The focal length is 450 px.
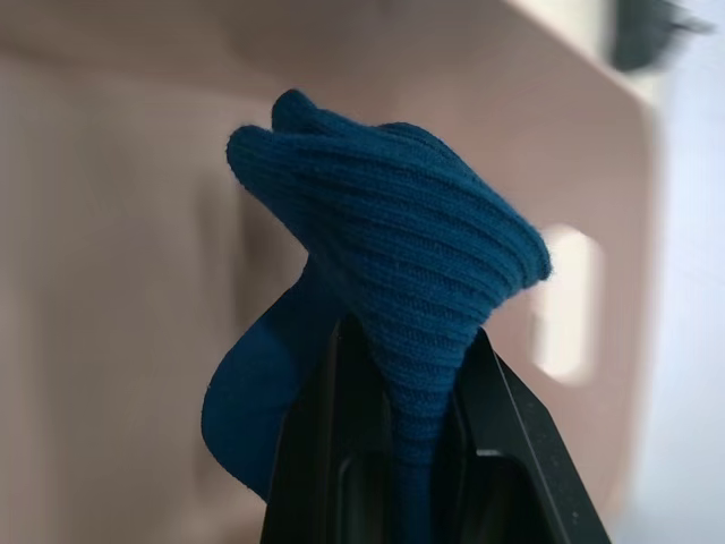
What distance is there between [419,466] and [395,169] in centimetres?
4.2

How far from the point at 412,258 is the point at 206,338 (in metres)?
0.108

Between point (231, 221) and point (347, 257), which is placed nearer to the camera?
point (347, 257)

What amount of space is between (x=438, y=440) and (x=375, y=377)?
13mm

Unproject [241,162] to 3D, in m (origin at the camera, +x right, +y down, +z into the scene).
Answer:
(-0.020, -0.017, 0.073)

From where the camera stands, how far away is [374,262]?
6.2 centimetres

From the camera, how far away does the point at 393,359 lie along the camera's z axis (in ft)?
0.201

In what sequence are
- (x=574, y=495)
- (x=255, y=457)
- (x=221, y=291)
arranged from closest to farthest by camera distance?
(x=574, y=495), (x=255, y=457), (x=221, y=291)

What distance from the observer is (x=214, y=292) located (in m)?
0.148

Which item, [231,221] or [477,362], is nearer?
[477,362]

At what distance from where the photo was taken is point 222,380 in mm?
97

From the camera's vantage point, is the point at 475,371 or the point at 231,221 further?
the point at 231,221

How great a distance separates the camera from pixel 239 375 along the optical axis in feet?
0.316

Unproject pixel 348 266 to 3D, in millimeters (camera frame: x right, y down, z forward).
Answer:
(-2, 0, 65)

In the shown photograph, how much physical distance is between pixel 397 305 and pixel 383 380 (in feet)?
0.035

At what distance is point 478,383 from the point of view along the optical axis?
0.205 feet

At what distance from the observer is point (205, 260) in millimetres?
145

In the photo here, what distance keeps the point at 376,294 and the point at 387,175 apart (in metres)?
0.017

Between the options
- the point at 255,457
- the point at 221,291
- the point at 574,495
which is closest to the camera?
the point at 574,495

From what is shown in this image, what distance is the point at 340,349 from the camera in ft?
0.219

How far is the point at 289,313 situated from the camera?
10.1 centimetres

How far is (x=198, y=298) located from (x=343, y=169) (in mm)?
99

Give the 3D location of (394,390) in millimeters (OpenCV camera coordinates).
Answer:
(5, 17, 61)
